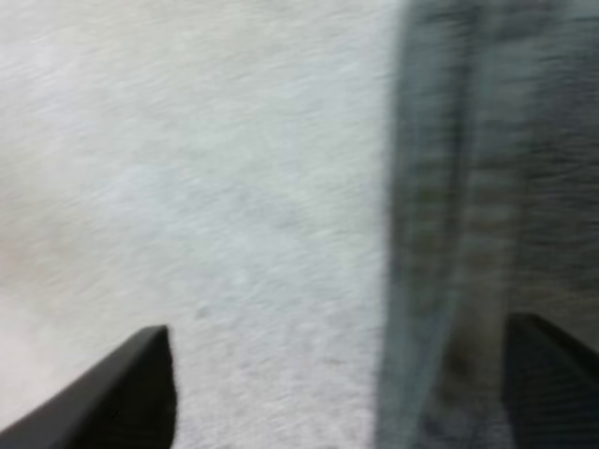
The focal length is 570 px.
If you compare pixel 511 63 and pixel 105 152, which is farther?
pixel 105 152

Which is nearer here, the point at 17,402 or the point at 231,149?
the point at 231,149

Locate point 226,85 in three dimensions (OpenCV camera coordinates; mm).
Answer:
(-35, -65, 253)

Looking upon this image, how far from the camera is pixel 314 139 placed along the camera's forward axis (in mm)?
226

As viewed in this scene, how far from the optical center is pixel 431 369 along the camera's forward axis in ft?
0.632

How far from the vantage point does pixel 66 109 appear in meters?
0.336

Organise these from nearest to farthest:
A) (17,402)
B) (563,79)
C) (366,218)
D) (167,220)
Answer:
1. (563,79)
2. (366,218)
3. (167,220)
4. (17,402)

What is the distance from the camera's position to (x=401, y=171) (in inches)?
7.38

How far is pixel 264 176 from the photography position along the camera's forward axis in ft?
0.807

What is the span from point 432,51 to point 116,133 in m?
0.198

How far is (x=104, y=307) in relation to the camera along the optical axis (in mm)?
339

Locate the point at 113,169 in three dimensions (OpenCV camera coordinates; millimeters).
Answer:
(-106, -35, 317)

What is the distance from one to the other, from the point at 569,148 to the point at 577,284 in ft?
0.123

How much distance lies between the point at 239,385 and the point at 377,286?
0.343ft

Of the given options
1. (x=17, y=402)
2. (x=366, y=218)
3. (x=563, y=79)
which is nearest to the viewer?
(x=563, y=79)

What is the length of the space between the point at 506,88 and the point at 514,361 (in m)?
0.085

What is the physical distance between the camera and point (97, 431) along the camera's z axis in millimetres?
79

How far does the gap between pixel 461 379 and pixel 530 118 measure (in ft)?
0.279

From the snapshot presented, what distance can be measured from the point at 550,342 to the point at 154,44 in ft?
0.804

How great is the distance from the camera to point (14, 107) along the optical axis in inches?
14.58

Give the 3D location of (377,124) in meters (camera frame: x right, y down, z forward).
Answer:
(0.026, -0.039, 0.207)

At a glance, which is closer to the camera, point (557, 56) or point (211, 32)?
point (557, 56)

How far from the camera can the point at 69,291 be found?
36.0 centimetres
